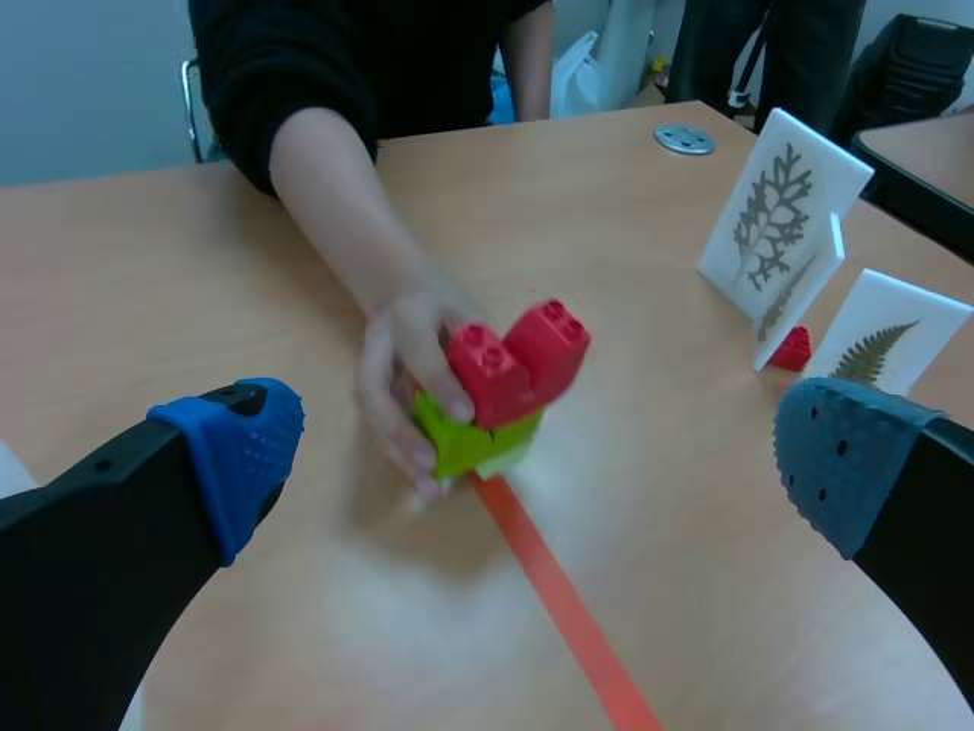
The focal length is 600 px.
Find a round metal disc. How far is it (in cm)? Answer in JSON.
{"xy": [688, 140], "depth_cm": 70.9}
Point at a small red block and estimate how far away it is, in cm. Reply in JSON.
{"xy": [793, 354], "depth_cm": 45.4}
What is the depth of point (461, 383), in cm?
29.1
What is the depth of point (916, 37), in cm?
160.8
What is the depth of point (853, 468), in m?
0.091
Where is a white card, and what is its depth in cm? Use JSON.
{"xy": [891, 328], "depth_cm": 39.5}
